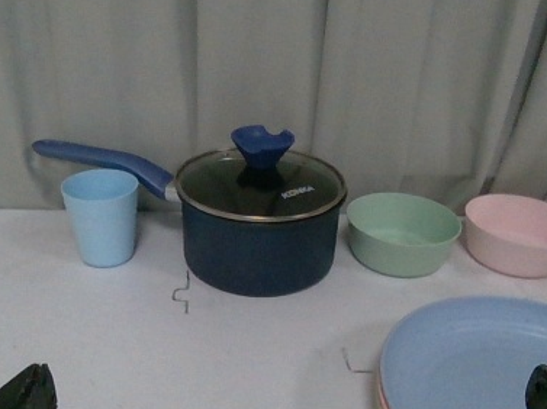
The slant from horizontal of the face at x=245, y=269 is 81 deg.
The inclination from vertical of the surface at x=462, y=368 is 88 deg.
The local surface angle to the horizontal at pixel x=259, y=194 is 9 deg.
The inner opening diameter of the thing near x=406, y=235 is 11 centimeters.
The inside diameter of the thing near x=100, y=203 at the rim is 7 centimeters.
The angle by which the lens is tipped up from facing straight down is 64 deg.
